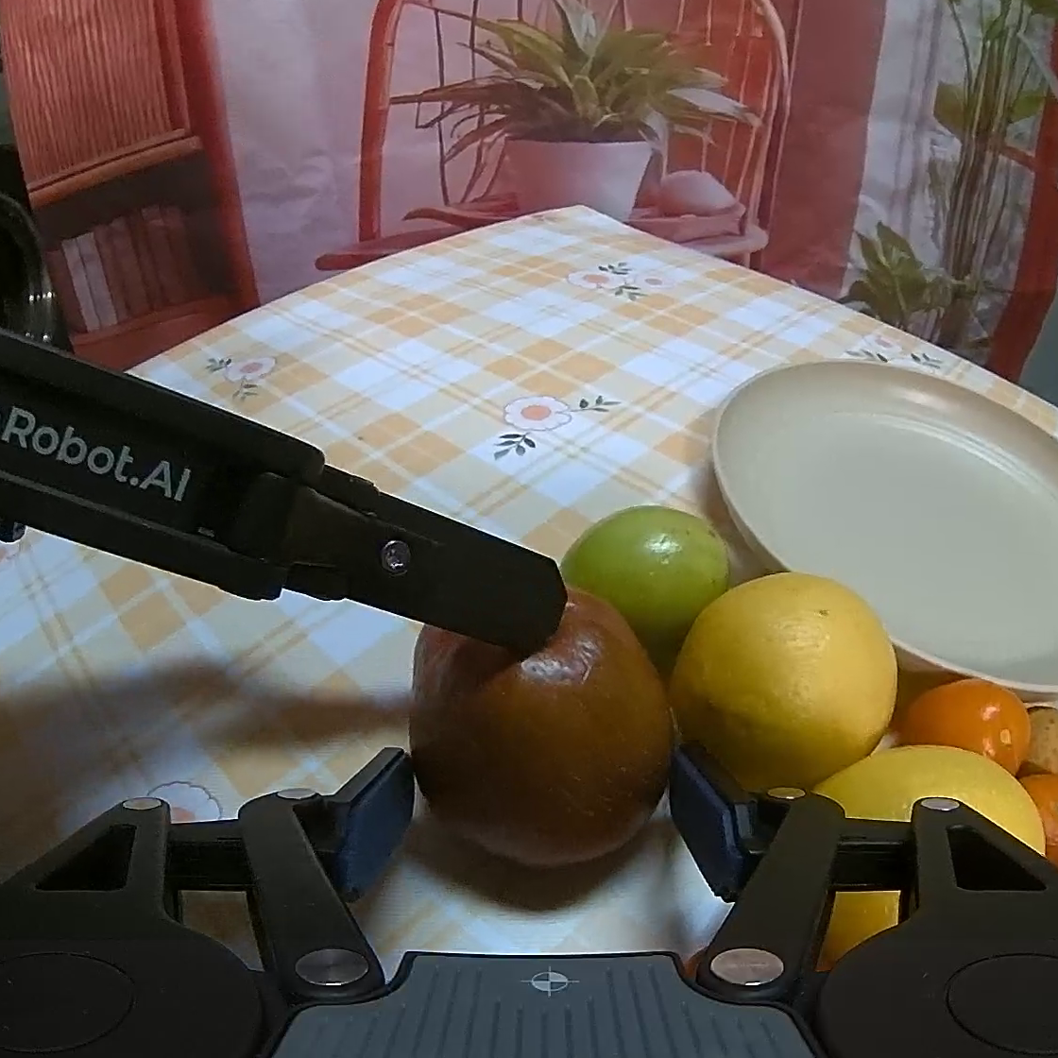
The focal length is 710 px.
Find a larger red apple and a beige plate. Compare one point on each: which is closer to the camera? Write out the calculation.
Larger red apple: pixel (538, 755), depth ≈ 11.9 cm
Beige plate: pixel (1000, 563), depth ≈ 23.7 cm
Comparison: 11.9 < 23.7
Answer: larger red apple
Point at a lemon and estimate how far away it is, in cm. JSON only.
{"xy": [786, 674], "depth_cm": 14.8}
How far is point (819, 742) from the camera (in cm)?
14.5
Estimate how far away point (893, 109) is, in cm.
56.2
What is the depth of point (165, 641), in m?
0.217
